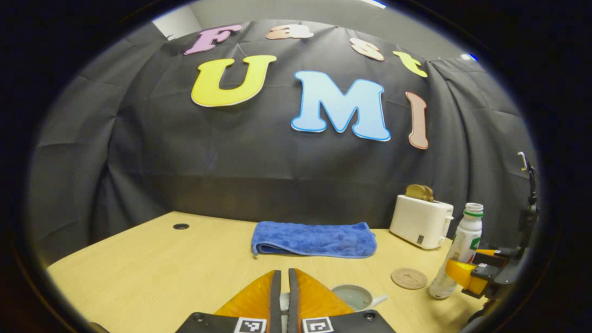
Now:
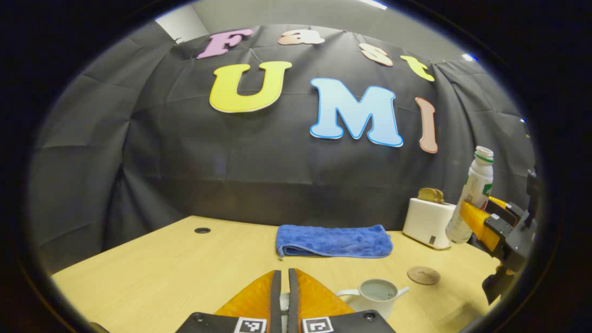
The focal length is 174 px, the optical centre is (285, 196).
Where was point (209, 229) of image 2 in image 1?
[187, 225]
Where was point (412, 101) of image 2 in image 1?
[402, 95]
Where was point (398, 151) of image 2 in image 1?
[386, 145]
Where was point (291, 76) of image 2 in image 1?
[275, 69]
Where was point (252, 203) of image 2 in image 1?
[232, 199]
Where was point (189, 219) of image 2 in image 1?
[170, 214]
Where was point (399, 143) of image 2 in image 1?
[387, 137]
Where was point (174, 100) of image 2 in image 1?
[158, 96]
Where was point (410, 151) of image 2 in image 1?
[399, 146]
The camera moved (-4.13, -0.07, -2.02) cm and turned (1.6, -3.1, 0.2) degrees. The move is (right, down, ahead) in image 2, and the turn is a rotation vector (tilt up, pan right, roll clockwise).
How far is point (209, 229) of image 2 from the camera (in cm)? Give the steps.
Match in image 1: (187, 225)
Lens distortion: too large to triangulate
Depth by eye ≈ 59.4 cm
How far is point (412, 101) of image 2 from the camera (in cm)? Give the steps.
Match in image 1: (402, 95)
Lens distortion: too large to triangulate
Depth by eye ≈ 55.6 cm
